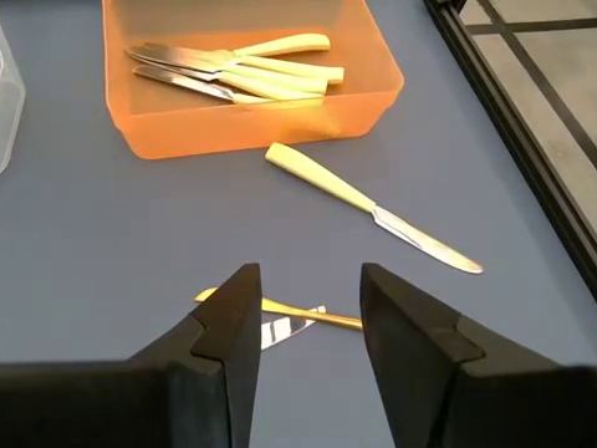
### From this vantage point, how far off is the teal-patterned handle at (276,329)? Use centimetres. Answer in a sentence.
The camera is 31.2 cm from the teal-patterned handle at (276,329).

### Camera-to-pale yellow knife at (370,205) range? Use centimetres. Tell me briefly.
Looks like 37.3 cm.

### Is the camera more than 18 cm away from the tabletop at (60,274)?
yes

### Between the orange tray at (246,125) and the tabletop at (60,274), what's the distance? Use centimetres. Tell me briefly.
About 19.4 cm apart.

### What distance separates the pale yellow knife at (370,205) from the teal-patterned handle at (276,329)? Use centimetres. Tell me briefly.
Roughly 14.1 cm.

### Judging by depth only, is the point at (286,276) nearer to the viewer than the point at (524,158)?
yes

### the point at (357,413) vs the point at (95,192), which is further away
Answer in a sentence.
The point at (95,192) sits farther back.

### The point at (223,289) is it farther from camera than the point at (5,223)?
no

